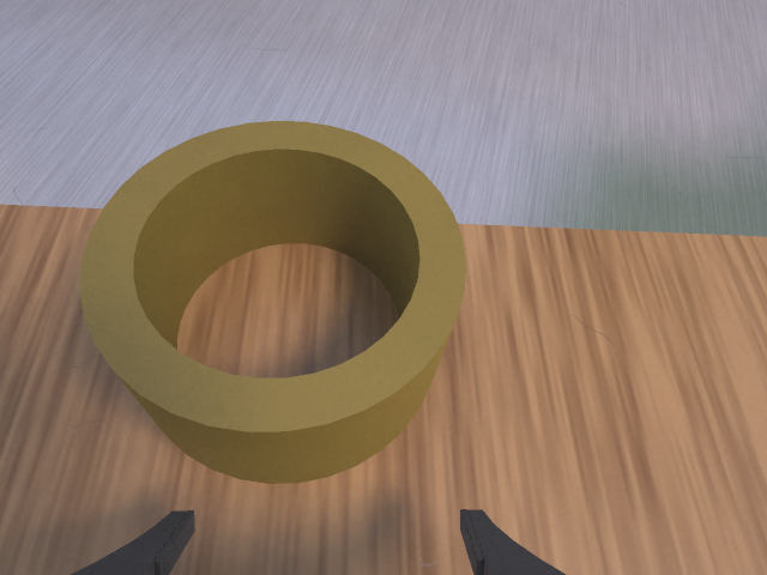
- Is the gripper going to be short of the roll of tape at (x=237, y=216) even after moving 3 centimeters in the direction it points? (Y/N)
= Y
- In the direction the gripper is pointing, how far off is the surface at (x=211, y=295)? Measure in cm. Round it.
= 7
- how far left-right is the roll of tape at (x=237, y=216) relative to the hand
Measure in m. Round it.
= 0.03 left
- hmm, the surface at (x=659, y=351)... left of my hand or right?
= right
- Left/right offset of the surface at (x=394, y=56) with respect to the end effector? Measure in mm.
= 23 right
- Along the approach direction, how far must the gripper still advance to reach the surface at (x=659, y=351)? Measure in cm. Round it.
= 6
